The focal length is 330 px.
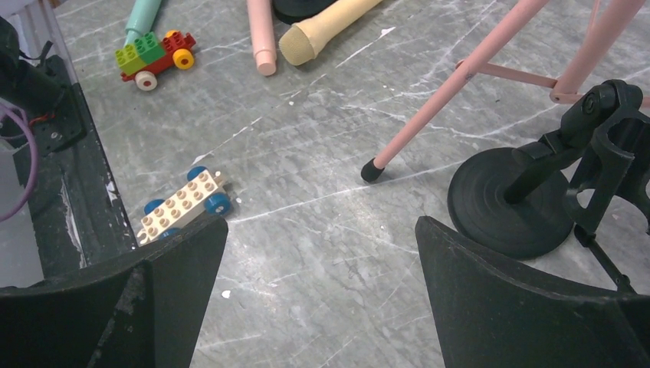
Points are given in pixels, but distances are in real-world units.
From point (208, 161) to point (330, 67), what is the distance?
203 millimetres

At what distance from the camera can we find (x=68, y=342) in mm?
63

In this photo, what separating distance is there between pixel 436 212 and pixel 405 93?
155 mm

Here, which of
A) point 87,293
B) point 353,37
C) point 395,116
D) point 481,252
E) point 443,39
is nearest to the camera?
point 87,293

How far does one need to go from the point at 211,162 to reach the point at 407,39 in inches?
11.89

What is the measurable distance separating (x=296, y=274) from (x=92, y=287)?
291 mm

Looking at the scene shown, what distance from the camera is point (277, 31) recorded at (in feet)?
1.605

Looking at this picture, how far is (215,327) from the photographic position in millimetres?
347

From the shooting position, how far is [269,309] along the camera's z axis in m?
0.343

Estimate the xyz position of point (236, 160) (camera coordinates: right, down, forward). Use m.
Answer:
(-0.119, -0.028, 0.420)

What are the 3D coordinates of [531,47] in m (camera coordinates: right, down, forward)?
(0.241, -0.162, 0.395)

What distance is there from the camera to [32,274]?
0.411 metres

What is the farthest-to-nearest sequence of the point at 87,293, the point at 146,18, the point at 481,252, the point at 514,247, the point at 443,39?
the point at 146,18
the point at 443,39
the point at 514,247
the point at 481,252
the point at 87,293

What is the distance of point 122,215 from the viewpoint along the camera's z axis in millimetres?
423

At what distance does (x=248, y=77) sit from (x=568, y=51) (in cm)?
40.2

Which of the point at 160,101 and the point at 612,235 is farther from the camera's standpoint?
the point at 160,101

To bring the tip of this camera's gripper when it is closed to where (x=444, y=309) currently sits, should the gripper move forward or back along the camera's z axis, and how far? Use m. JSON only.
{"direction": "back", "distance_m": 0.036}

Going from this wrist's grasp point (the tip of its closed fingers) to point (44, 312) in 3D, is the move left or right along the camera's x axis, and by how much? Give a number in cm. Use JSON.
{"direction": "left", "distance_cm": 4.5}

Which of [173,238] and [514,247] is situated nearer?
[173,238]

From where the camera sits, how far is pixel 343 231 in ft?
1.174

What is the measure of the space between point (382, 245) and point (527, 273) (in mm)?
265

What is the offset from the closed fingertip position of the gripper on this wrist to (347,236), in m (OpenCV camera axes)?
(0.023, 0.039, 0.206)

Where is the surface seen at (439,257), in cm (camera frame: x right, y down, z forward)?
(3.8, 2.7, 11.7)

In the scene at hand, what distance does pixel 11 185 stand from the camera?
0.476m

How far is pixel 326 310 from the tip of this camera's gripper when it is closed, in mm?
213

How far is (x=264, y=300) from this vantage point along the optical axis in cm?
34.7

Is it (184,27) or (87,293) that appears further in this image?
(184,27)
